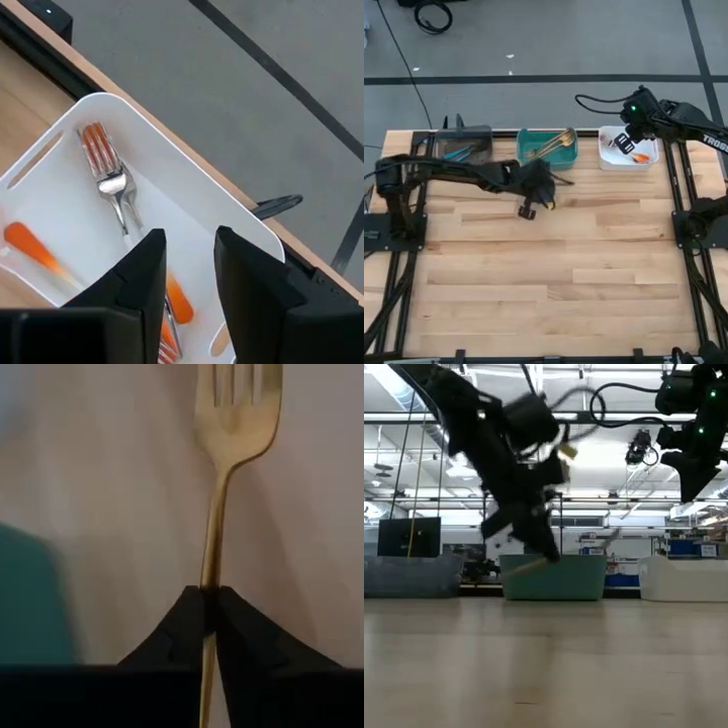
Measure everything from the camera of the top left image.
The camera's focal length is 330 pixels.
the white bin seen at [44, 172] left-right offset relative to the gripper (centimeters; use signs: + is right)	-11.0
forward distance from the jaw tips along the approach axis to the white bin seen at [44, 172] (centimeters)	16.8
